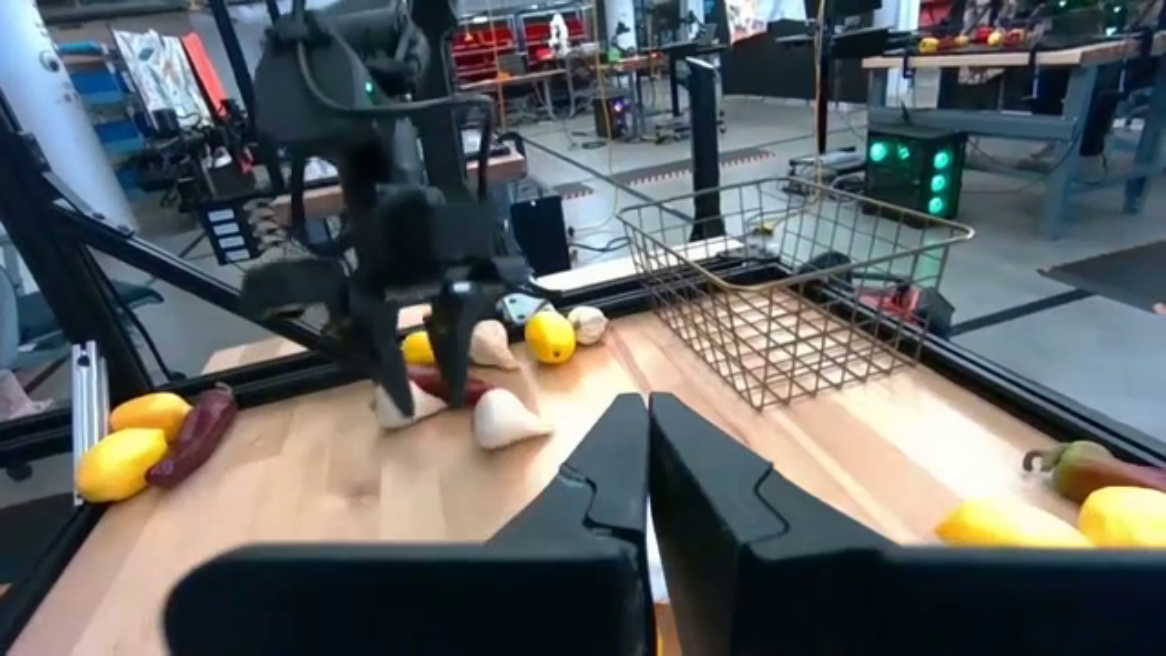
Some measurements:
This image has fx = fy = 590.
greater camera distance (the whitish garlic bulb located at (507, 421), the basket located at (820, 312)) ... the basket
camera range to the yellow lemon located at (549, 327) ... 612mm
the yellow lemon located at (549, 327) span across ... 52mm
dist the basket located at (820, 312) to the whitish garlic bulb located at (507, 421) ... 372mm
